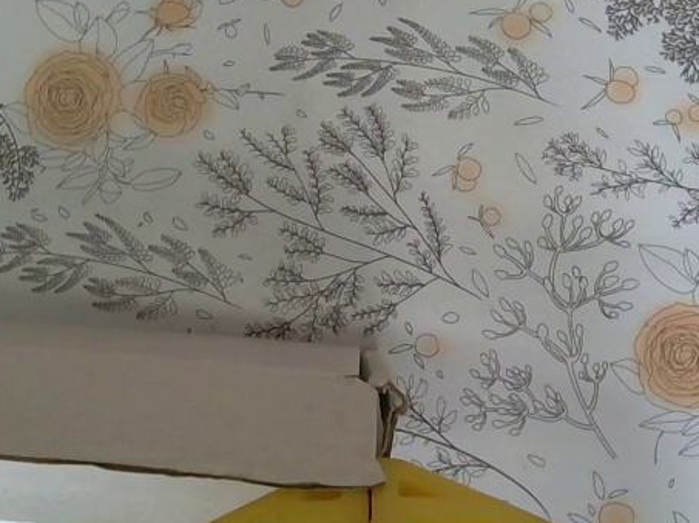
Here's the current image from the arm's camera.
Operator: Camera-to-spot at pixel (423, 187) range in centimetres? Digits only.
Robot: 23.3
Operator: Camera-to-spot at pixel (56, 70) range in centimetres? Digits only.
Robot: 24.6
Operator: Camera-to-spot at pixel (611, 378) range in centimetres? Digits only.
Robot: 22.3
